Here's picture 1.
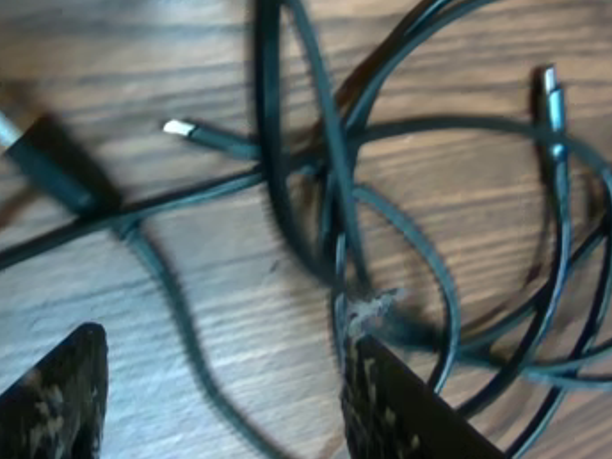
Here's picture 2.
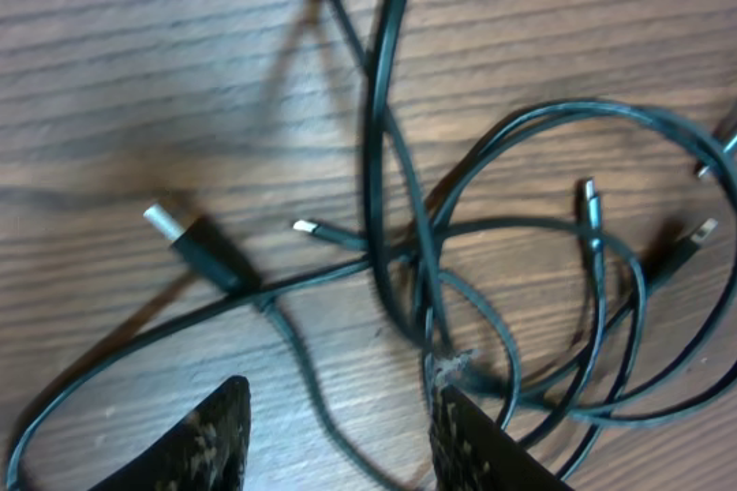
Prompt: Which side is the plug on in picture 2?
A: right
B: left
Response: B

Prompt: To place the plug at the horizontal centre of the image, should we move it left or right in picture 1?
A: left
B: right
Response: B

